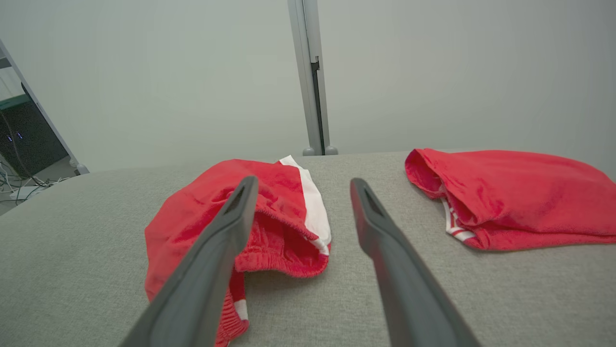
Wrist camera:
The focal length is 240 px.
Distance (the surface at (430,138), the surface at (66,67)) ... 1.168 m.
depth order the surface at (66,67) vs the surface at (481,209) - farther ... The surface at (66,67).
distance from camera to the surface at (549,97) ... 0.557 m.
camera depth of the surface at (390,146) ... 0.702 m.
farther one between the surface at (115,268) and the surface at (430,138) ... The surface at (430,138).
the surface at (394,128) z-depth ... 0.671 m.
